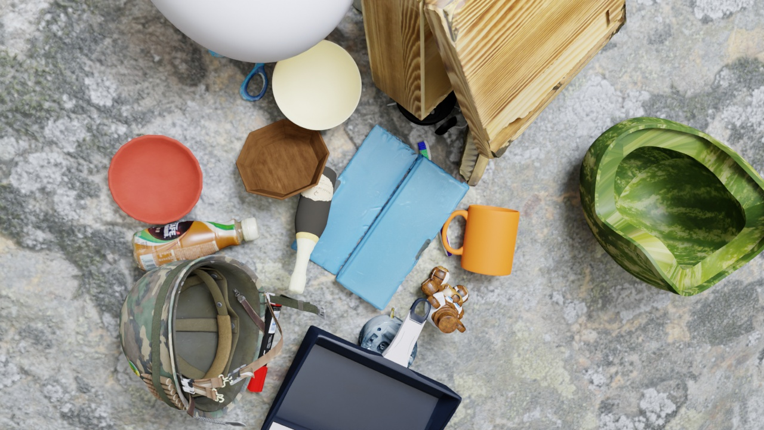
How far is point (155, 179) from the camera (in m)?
0.742
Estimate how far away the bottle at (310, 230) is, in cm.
75.9
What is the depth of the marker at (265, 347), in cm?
82.8
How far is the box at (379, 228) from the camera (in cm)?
82.1
